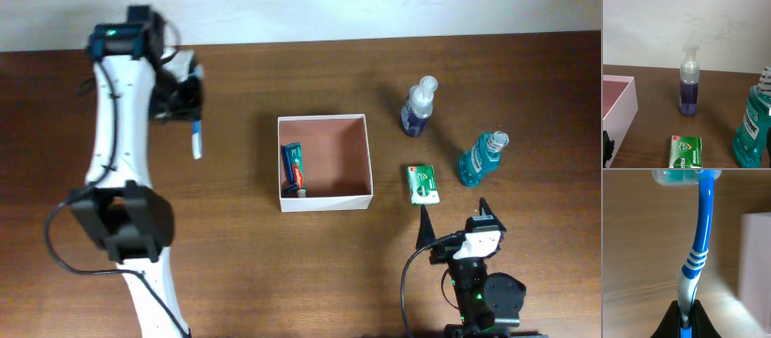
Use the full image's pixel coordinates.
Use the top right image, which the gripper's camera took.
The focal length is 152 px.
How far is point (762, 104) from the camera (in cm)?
20.1
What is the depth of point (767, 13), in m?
0.529
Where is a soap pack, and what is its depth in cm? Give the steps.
Location: (685, 151)
Opposite edges: (670, 151), (701, 151)
Size in the image = 701 - 670 = 31 px
True size ≈ 5.1 cm
Depth = focal length * true size / size in the image = 152 * 5.1 / 31 = 25.0 cm
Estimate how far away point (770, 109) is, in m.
0.194
